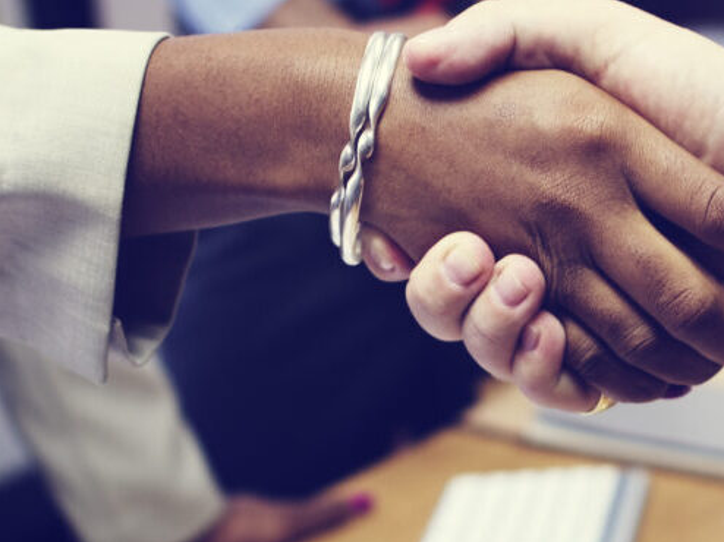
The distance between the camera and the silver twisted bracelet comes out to 55.0 cm.
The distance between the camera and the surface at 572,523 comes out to 62.2 cm.
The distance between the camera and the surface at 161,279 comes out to 55.1 cm.
